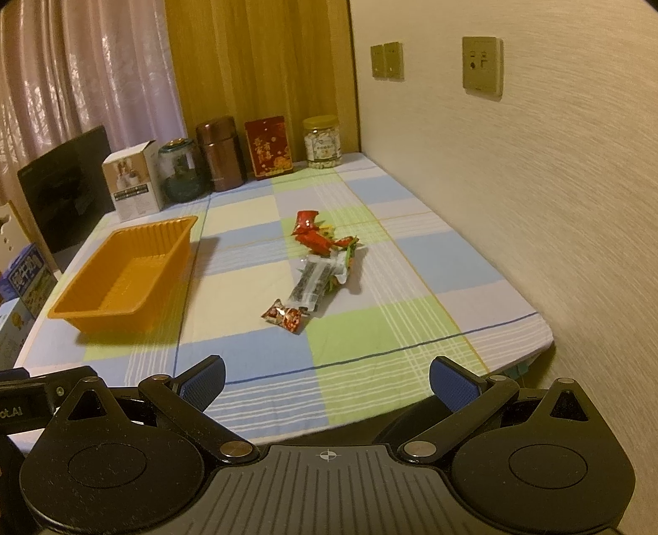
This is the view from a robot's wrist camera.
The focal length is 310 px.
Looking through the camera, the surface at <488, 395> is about 74 mm away.
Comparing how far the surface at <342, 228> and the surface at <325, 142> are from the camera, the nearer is the surface at <342, 228>.
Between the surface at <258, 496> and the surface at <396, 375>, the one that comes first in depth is the surface at <258, 496>.
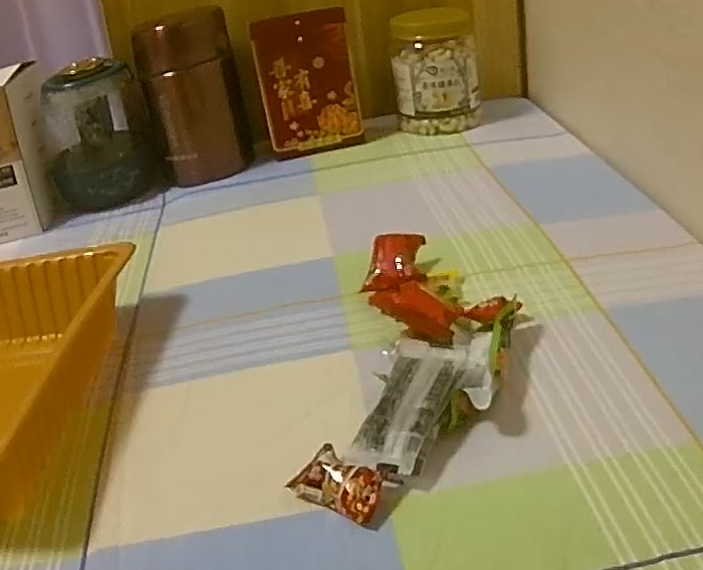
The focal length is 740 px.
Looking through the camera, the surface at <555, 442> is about 394 mm away.
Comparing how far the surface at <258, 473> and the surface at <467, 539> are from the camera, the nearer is the surface at <467, 539>.
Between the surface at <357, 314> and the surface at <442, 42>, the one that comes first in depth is the surface at <357, 314>.
